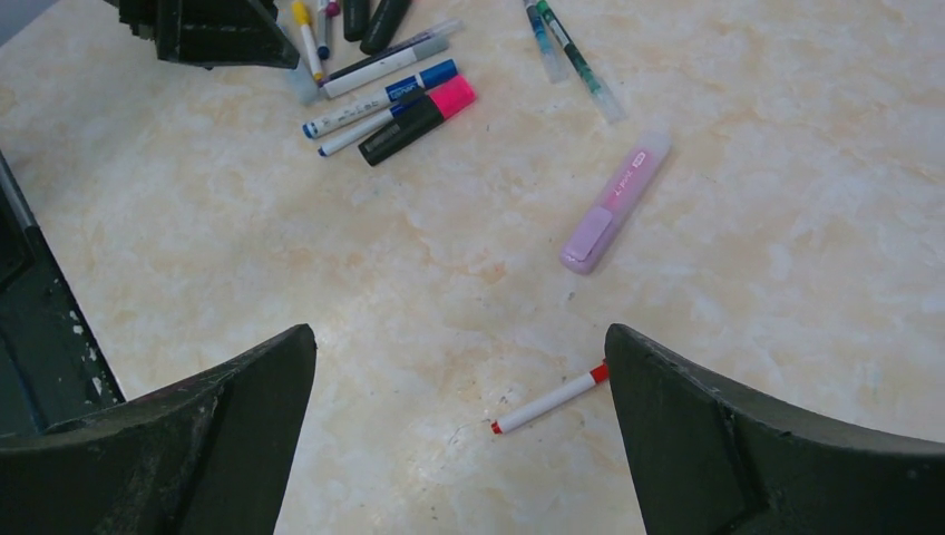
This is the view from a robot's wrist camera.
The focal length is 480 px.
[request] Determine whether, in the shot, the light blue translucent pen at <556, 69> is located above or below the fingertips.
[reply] Above
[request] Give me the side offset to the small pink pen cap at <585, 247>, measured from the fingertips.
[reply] 80 mm right
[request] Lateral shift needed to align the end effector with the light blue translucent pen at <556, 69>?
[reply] 74 mm right
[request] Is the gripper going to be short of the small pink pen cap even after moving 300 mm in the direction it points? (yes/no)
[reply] No
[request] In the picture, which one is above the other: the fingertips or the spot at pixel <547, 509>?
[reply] The fingertips
